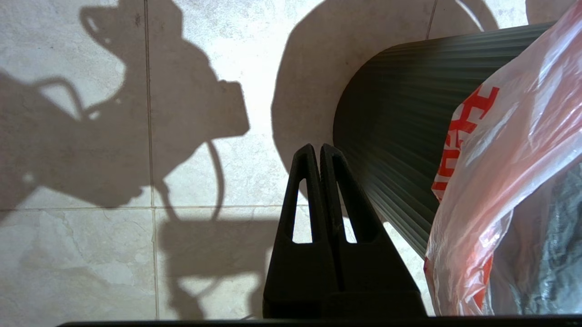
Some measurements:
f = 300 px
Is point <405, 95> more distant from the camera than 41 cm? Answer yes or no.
No.
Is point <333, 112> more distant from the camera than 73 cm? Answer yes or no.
No.
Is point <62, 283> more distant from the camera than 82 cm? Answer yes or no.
No.
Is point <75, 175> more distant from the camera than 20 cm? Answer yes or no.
Yes.
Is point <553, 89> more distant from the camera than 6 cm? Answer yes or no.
Yes.
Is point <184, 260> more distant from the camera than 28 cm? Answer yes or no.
Yes.
